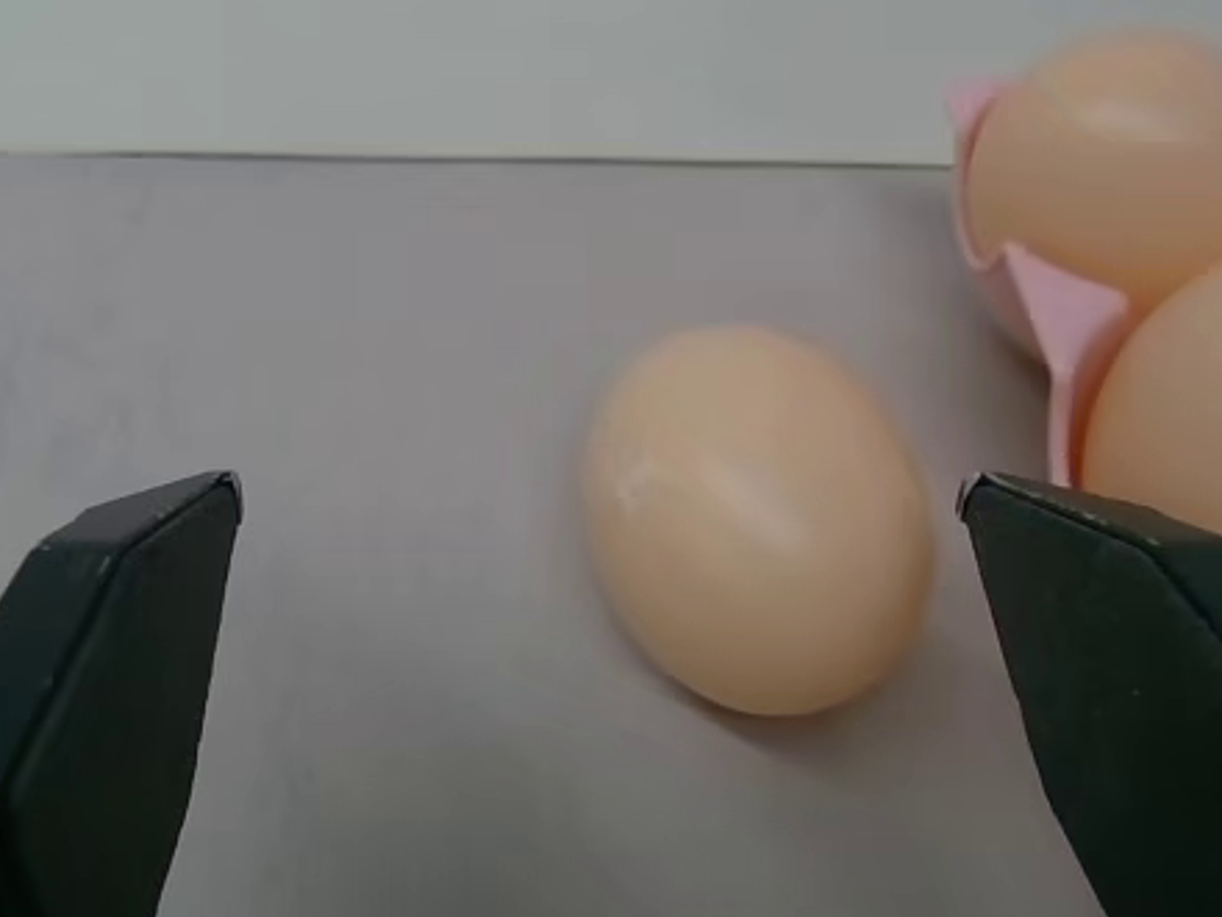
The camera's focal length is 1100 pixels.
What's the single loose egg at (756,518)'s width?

40 mm.

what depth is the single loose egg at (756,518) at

121 mm.

